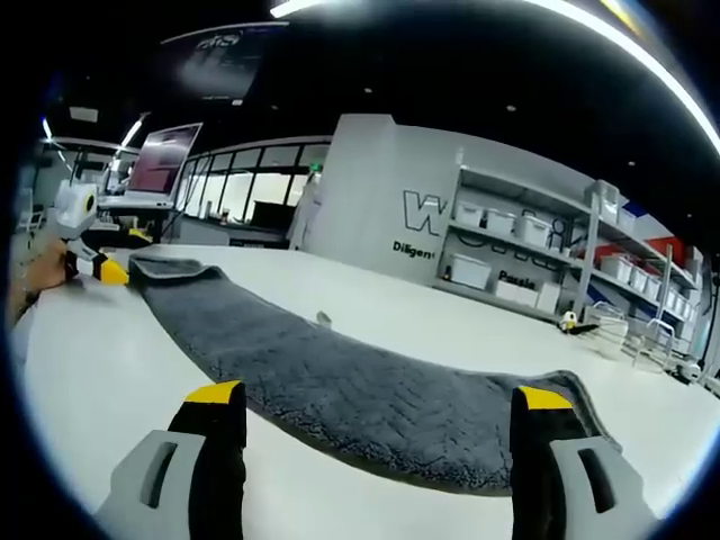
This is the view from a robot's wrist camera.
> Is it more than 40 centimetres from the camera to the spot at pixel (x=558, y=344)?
Yes
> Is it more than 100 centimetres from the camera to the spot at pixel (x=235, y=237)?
Yes
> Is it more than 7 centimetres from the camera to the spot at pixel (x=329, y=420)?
Yes
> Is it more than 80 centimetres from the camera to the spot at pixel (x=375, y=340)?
No
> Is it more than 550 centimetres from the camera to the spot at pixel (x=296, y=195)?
No
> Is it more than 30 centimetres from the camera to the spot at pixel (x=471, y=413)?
No
